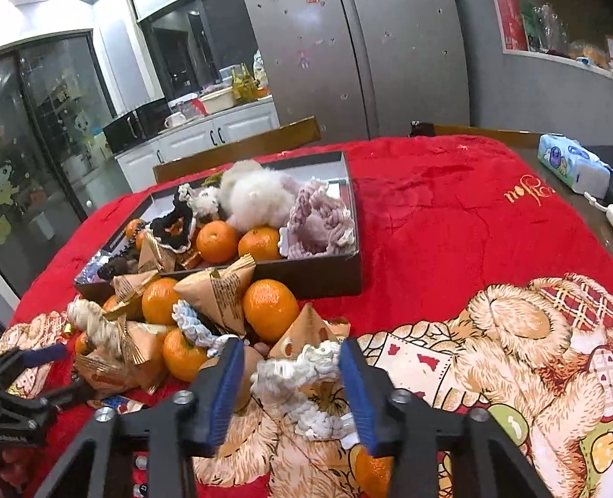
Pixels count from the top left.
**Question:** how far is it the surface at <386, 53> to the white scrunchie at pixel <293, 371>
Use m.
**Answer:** 1.235 m

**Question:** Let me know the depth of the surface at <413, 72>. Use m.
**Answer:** 0.934 m

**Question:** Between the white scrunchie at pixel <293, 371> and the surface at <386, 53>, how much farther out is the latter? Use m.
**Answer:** 0.793 m

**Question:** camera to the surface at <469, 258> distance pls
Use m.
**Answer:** 0.203 m

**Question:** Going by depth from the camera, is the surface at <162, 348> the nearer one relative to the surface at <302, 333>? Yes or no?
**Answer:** no

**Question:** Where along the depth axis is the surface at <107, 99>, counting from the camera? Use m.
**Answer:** 1.599 m

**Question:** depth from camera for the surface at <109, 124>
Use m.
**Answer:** 1.471 m

